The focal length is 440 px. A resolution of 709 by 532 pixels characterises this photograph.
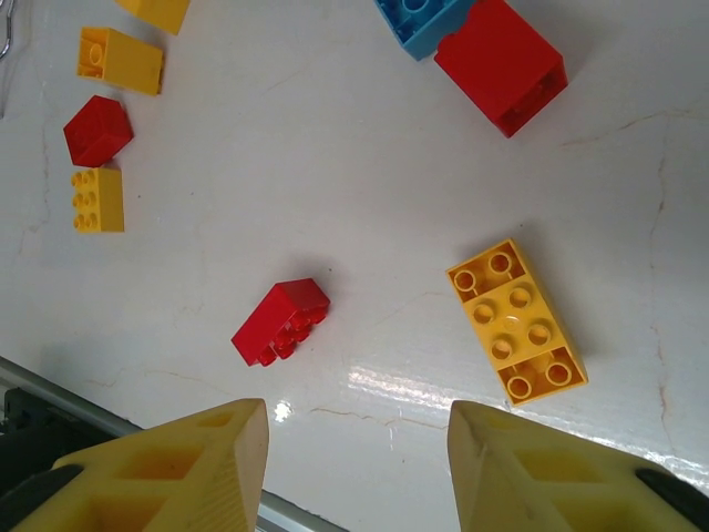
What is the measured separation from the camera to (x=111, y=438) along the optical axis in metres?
0.359

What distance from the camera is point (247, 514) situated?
0.080 meters

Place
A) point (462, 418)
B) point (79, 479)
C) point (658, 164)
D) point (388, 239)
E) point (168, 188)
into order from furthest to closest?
point (168, 188), point (388, 239), point (658, 164), point (462, 418), point (79, 479)

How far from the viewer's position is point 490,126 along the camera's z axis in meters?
0.197

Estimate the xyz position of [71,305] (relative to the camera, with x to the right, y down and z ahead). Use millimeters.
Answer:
(-249, 35, 383)

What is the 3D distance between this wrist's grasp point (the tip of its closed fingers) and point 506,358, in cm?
10.2

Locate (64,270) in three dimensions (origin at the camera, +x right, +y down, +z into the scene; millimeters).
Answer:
(-257, 4, 385)

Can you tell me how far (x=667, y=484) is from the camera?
0.199 ft

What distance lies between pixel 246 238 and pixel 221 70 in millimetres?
110

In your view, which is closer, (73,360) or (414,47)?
(414,47)

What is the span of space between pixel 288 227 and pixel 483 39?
0.142 metres

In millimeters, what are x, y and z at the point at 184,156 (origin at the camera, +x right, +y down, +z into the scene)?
(-116, -75, 299)

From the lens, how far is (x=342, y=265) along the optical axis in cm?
24.0

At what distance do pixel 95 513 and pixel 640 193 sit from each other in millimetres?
195

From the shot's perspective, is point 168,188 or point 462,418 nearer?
point 462,418

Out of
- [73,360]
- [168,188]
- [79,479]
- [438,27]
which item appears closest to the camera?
[79,479]

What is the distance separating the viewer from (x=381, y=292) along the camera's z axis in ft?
0.750

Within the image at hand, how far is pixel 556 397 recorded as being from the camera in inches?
7.41

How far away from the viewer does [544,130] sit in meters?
0.186

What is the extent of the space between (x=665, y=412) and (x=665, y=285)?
0.164ft

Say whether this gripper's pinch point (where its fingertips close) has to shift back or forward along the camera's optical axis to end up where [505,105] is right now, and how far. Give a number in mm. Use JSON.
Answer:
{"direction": "forward", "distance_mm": 70}

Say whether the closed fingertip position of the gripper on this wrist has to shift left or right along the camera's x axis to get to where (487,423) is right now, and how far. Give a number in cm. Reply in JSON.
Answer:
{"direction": "right", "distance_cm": 2.3}

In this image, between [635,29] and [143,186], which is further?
[143,186]

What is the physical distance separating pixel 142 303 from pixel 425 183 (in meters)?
0.240

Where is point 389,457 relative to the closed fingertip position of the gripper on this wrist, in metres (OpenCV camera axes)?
(0.018, 0.068, 0.138)

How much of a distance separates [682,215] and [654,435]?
0.087 meters

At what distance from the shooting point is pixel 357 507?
0.799 ft
